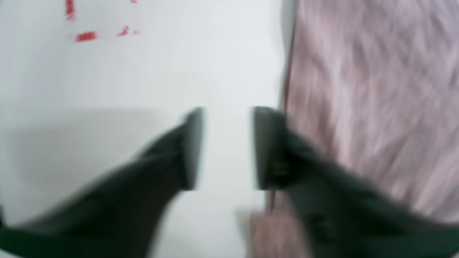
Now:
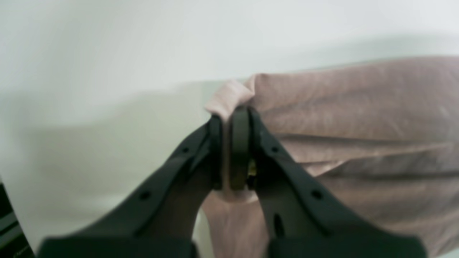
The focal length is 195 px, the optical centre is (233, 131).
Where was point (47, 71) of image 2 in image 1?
[71, 127]
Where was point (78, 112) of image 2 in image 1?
[94, 166]
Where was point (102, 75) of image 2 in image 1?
[122, 136]
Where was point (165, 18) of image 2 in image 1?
[186, 98]
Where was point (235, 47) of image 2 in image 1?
[242, 127]
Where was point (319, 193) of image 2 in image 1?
on the gripper
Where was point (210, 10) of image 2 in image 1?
[224, 97]
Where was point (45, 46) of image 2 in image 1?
[73, 107]
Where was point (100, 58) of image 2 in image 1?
[123, 122]
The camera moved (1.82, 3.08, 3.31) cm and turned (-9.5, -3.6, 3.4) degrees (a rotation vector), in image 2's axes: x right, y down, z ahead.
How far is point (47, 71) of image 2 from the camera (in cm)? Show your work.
In image 1: (71, 127)
Lens distortion: small
With the camera's turn undone = (71, 127) rotated by (9.5, 3.6, -3.4) degrees = (88, 104)
Shift in x = 88 - 47 = 41 px
Pixels from centre = 88 - 233 = -145 px
Depth = (focal length · move right - pixels from centre · move ahead) / shift = (195 · 1.82 - (-145) · 3.31) / 41 = (354.9 - (-479.95)) / 41 = 834.85 / 41 = 20.4 cm
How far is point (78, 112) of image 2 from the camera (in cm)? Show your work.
In image 1: (94, 166)
Lens distortion: small
With the camera's turn undone = (94, 166) rotated by (9.5, 3.6, -3.4) degrees = (115, 140)
Shift in x = 115 - 78 = 37 px
Pixels from centre = 115 - 233 = -118 px
Depth = (focal length · move right - pixels from centre · move ahead) / shift = (195 · 1.82 - (-118) · 3.31) / 37 = (354.9 - (-390.58)) / 37 = 745.48 / 37 = 20.1 cm
